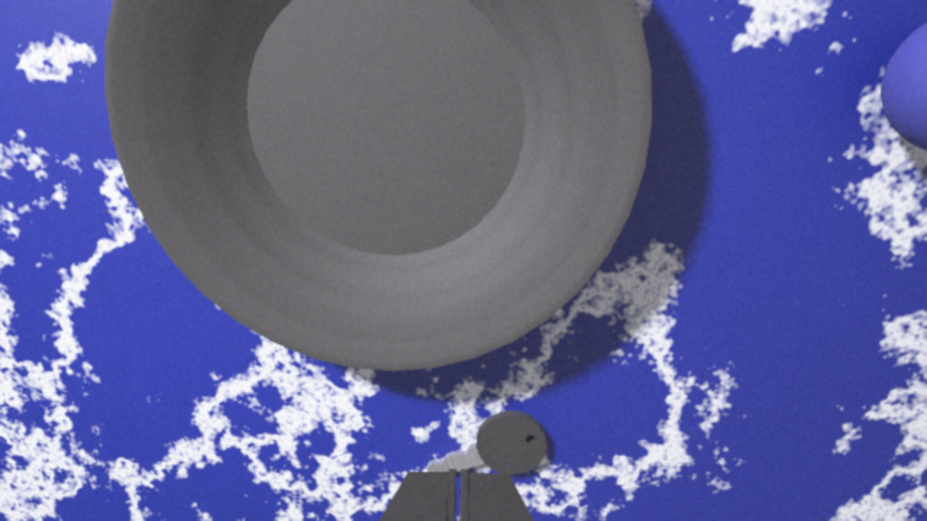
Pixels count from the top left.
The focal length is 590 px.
how far forward must the claw go to be level with the key @ 500,446
No need to be exact. Say it as you would aloud.
Answer: Ten centimetres.
How far should the hand move laterally to line up with point 551,225? No need to be exact. Say it as you would aloud.
Answer: Right: three centimetres.
Estimate the straight-line distance from the gripper tips to the plate @ 381,161. No need to be exact. Say it as you would aloud.
Answer: Twelve centimetres.
how far sideways is point 115,358 from the tool tip
No need to be exact. Say it as you would aloud.
Answer: Left: fourteen centimetres.
What distance lies between point 877,0 and the tips of the gripper? No need to be exact. Say it as you would aloud.
Answer: Eighteen centimetres.
